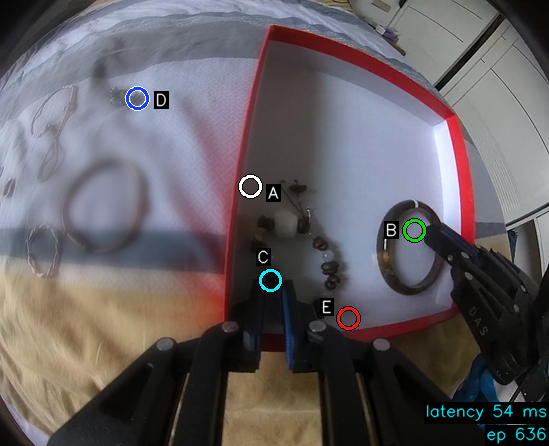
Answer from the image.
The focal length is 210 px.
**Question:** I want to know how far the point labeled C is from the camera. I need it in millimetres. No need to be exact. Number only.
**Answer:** 111

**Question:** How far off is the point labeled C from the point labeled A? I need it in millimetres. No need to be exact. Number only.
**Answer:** 55

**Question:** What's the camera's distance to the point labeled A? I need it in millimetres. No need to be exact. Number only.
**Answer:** 121

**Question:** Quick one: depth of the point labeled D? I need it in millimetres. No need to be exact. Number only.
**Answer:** 127

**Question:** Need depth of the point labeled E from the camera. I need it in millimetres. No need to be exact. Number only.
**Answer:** 120

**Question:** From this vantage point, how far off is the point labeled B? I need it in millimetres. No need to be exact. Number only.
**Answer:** 147

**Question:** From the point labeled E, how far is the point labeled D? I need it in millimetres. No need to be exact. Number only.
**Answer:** 238

